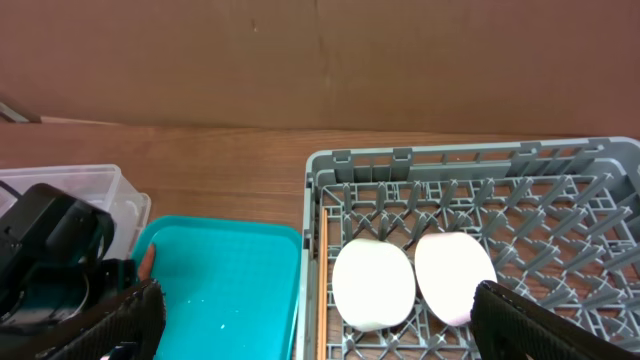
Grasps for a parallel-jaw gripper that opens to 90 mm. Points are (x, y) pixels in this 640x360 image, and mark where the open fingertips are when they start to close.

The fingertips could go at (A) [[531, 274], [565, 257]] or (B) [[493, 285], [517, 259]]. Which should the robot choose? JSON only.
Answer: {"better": "A", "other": "slips"}

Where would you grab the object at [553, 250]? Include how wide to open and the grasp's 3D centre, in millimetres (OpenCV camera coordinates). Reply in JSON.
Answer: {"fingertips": [[531, 251], [579, 300]], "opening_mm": 80, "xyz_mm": [334, 136, 453]}

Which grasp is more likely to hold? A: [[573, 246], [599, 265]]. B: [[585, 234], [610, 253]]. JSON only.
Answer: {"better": "A", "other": "misses"}

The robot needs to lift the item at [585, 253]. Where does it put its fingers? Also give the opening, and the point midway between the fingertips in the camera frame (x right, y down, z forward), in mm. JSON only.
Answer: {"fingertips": [[569, 248], [596, 269]], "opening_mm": 39, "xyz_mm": [379, 115, 458]}

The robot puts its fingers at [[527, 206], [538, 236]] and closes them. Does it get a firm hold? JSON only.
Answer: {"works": true}

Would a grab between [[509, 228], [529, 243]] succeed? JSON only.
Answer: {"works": false, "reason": "misses"}

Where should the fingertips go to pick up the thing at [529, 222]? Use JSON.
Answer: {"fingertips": [[519, 214], [544, 230]]}

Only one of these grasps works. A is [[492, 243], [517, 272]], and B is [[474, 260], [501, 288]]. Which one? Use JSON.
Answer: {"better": "A", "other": "misses"}

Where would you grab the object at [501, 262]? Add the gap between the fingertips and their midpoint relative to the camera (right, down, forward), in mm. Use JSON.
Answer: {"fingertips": [[492, 248], [512, 269]], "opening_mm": 38, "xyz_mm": [278, 121, 484]}

